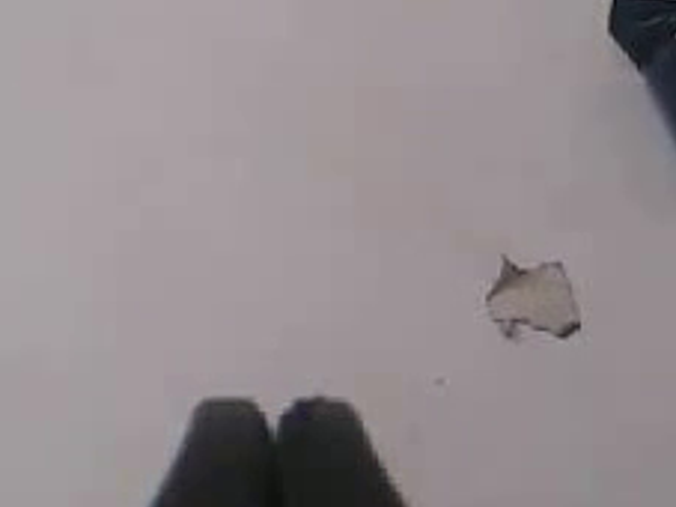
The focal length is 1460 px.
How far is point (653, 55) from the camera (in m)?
0.365
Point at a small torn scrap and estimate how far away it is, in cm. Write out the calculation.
Position in the image: (534, 299)
Opposite edges: (486, 298), (573, 298)
Size in the image = 573 - 486 = 87 px
Actual size ≈ 2.0 cm
Depth = focal length × actual size / size in the image = 1460 × 2.0 / 87 = 33.6 cm
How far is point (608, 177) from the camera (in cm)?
35.1
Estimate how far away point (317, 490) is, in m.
0.098
